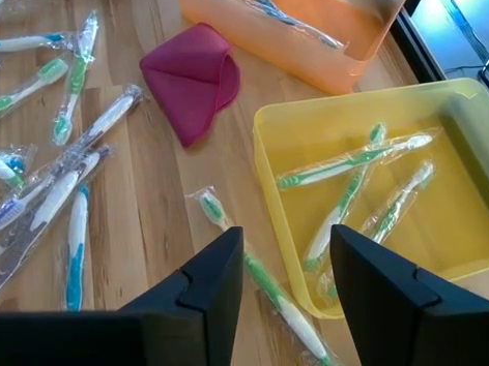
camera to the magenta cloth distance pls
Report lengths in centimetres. 36.6 cm
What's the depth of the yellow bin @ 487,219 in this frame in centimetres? 35.4 cm
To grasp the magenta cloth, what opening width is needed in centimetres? 9.7 cm
